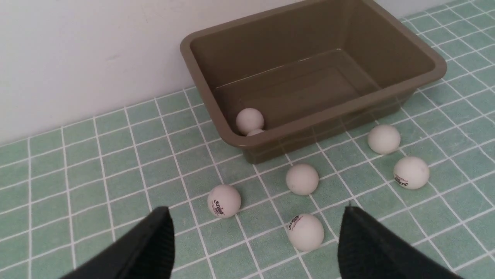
Is this statement false or true: the table tennis ball @ x=306, y=233 is not to the right of the white ball @ x=411, y=171?
(A) true
(B) false
A
Does nudging the table tennis ball @ x=306, y=233 toward the left edge of the picture mean closing in on the white ball @ x=411, y=171 sideways?
(A) yes
(B) no
B
